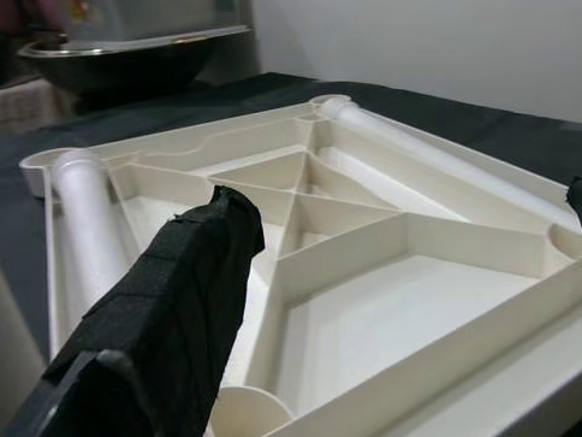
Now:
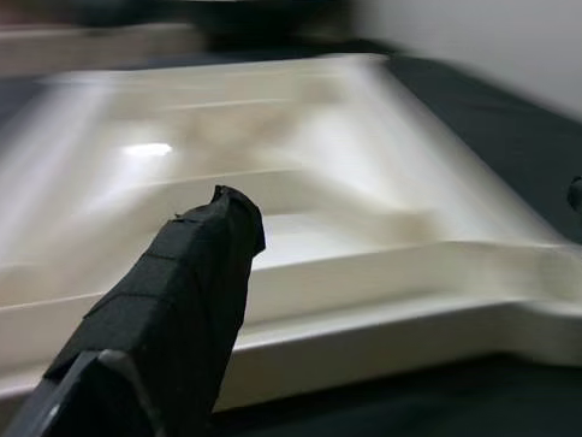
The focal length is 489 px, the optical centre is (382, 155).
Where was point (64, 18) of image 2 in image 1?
out of view
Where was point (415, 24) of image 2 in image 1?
[307, 55]
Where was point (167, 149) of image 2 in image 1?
hidden
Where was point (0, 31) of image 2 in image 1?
out of view
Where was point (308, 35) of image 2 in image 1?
[197, 79]
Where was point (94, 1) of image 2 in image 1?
out of view
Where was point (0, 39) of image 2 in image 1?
out of view
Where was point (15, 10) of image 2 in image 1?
out of view
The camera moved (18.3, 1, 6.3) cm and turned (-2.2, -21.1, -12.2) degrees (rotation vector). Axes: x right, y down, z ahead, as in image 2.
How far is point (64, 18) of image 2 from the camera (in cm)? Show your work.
Match in image 1: out of view, so can't triangulate
Depth ≈ 97.2 cm
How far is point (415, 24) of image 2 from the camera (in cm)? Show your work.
Match in image 1: (307, 55)
Lens distortion: small
Corrected for the turn = (307, 55) rotated by (2.2, 21.1, 12.2) degrees = (514, 39)
Disparity in x = 514 - 415 = 99 px
Pixels from centre = 514 - 382 = 132 px
Depth = (focal length * move right - pixels from centre * move ahead) / disparity = (489 * 18.3 - 132 * 6.3) / 99 = (8948.7 - 831.6) / 99 = 8117.1 / 99 = 82.0 cm
